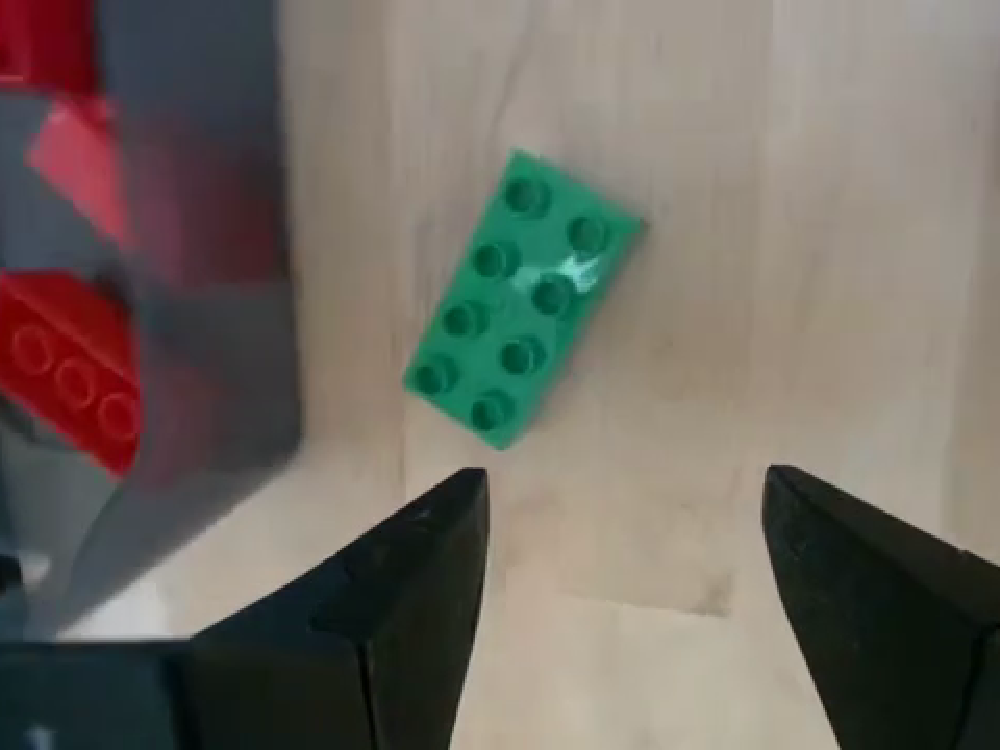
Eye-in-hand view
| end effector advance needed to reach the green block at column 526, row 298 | 4.9 cm. |
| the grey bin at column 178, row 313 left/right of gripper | Left. |
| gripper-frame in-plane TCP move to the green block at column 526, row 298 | 2.2 cm left, 2.2 cm up. |
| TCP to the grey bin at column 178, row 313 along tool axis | 4.5 cm. |
